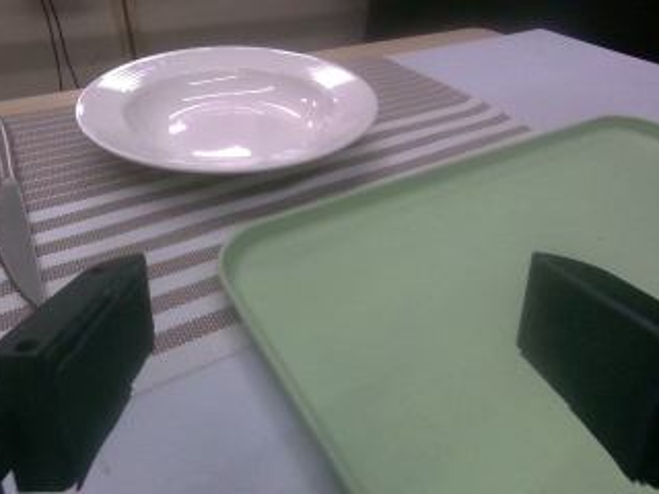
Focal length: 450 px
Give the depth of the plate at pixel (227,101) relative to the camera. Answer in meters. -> 0.370 m
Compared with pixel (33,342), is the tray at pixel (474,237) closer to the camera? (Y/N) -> N
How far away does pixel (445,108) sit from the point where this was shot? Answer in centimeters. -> 40.8 cm
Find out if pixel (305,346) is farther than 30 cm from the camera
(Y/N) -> N
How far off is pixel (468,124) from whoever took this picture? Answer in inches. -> 15.1 in
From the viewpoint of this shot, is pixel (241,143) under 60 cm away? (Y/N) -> Y
